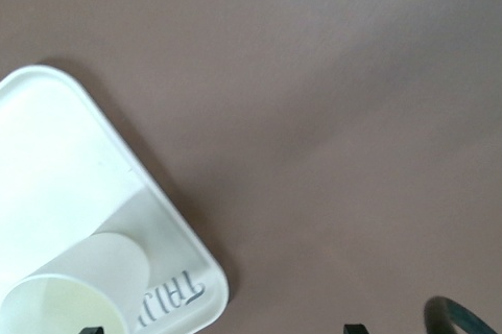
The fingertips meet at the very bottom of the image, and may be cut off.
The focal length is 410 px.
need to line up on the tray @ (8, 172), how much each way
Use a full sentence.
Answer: The gripper is lined up with the tray @ (8, 172) once it moves 15.9 centimeters to the left and 5.4 centimeters up.
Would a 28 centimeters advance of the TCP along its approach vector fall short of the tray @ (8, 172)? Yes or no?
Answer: No.
